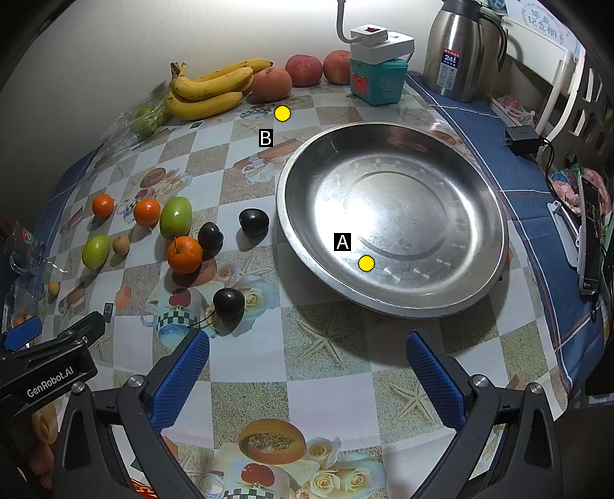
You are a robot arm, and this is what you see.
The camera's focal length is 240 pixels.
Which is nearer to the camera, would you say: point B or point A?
point A

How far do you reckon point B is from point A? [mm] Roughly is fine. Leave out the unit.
276

